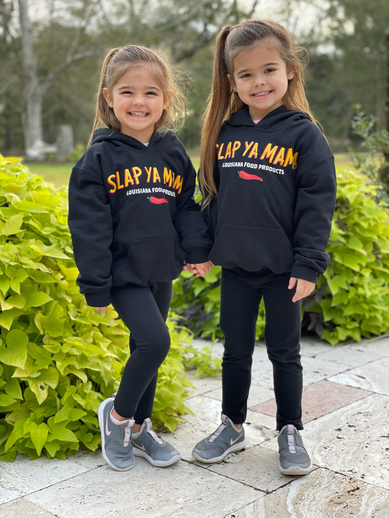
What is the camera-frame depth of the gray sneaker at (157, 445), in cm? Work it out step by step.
Edges: (144, 420), (178, 461)
Actual span across the line of sight ≈ 22.8 cm
Span in pixels = sqrt((178 - 144)^2 + (461 - 420)^2) = 53 px
Focal length ≈ 590 px
Depth = focal length * actual span / span in pixels = 590 * 22.8 / 53 = 253.8 cm
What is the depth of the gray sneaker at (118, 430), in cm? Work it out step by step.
Edges: (113, 397), (121, 471)
Actual span across the line of sight ≈ 30.7 cm
Span in pixels = sqrt((121 - 113)^2 + (471 - 397)^2) = 74 px
Depth = focal length * actual span / span in pixels = 590 * 30.7 / 74 = 244.8 cm
